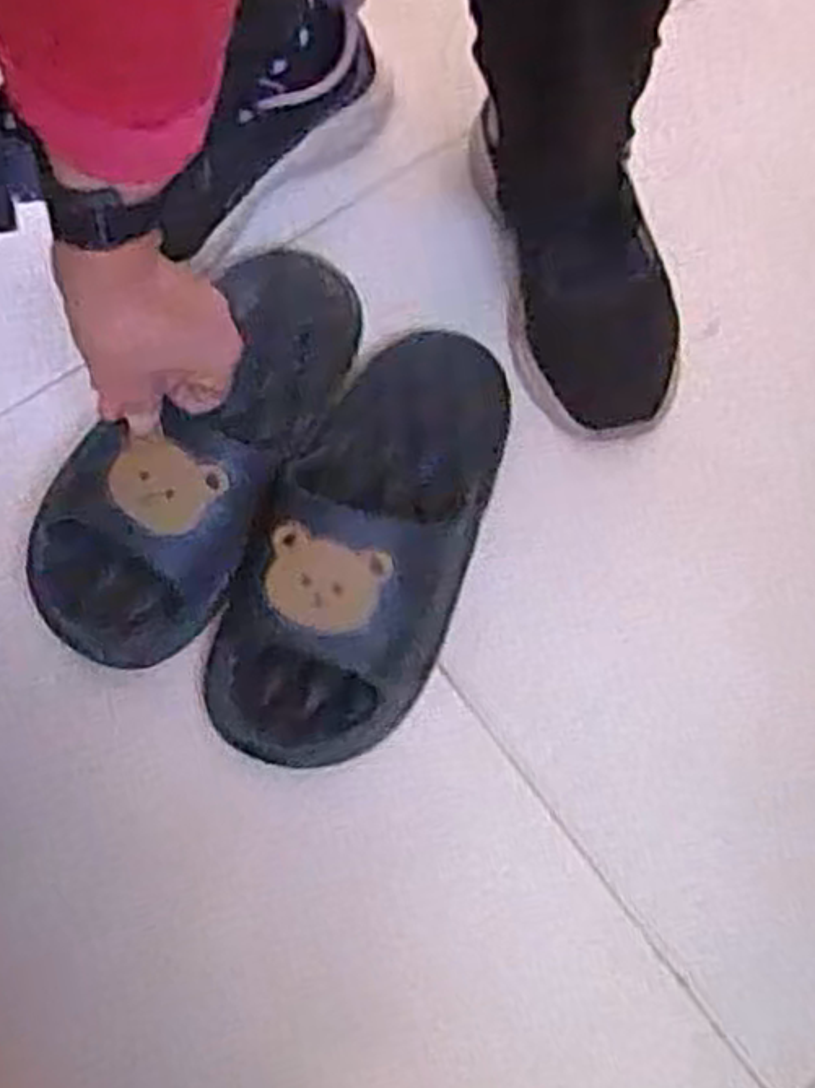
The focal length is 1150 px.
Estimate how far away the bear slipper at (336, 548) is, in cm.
66.9
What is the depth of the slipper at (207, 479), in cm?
68.0
